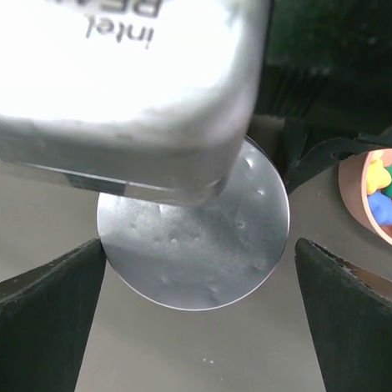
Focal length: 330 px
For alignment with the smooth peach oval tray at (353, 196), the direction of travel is right.
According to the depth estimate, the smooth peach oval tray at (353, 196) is 16.7 cm from the camera.
